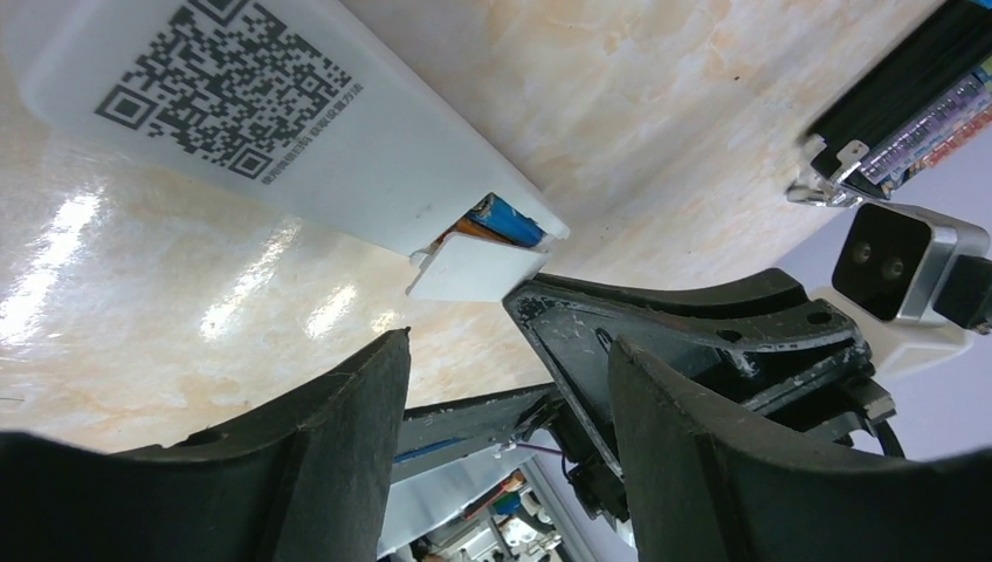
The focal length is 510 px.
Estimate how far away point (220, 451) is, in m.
0.06
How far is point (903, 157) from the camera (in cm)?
30.3
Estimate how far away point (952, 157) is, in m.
0.71
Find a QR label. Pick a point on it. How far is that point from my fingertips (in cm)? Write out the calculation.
Where the fingertips would meet: pixel (504, 347), depth ≈ 14.9 cm
QR label: pixel (232, 88), depth ≈ 7.3 cm
Forward = object depth - fingertip depth = 7.3 - 14.9 = -7.6 cm
Right of the fingertips ≈ -4.0 cm
Down from the fingertips ≈ -4.7 cm
Total distance = sqrt(forward^2 + right^2 + down^2) = sqrt((-7.6)^2 + (-4.0)^2 + (-4.7)^2) = 9.8 cm
